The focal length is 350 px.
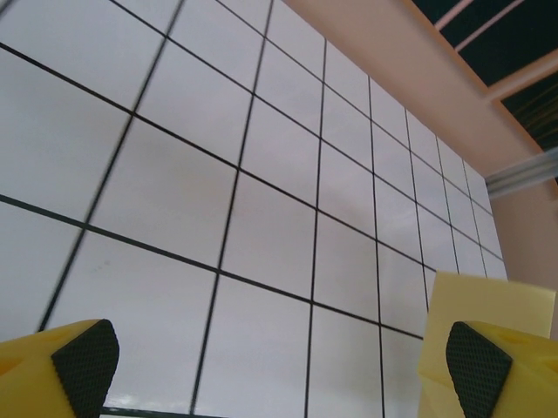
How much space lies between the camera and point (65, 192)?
22.1cm

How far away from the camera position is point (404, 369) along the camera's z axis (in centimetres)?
36.9

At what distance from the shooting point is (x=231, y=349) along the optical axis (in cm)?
25.4

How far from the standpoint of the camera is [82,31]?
268 mm

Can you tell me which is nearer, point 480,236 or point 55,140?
point 55,140

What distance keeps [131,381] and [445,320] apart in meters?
0.252

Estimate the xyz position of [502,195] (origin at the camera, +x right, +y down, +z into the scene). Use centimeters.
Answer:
(51.9, -3.6, 78.7)

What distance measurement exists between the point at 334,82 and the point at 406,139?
0.566 ft

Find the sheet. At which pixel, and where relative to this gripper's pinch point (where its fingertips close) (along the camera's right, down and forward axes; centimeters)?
[488,300], offset (17.0, 3.9, 18.4)

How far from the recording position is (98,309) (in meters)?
0.209

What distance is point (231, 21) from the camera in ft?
1.275

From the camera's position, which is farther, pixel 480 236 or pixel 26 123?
pixel 480 236

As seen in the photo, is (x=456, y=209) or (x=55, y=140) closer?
(x=55, y=140)

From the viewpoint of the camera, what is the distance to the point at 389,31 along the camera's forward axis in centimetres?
51.6

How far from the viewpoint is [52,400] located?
0.069 meters

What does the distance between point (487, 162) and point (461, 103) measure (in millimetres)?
206

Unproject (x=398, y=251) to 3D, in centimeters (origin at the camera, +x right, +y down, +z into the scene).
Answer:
(15.6, 5.2, 44.3)

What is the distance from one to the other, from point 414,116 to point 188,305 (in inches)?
21.86
